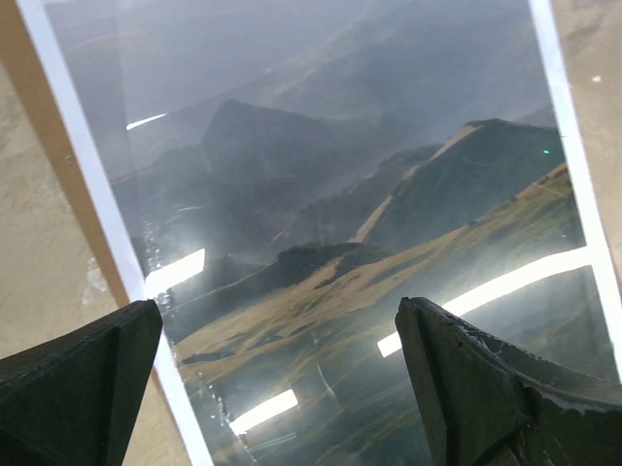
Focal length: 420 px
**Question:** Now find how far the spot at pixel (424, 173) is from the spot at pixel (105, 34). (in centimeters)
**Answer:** 20.6

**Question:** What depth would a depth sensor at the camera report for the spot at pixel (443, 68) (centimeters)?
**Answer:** 25.5

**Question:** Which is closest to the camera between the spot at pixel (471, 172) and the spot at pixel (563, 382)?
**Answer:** spot at pixel (563, 382)

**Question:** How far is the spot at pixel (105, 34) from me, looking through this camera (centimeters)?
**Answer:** 23.8

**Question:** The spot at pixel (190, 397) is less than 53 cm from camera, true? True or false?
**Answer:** True

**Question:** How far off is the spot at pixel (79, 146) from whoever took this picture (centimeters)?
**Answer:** 24.3

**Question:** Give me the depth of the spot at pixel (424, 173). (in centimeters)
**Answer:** 26.0

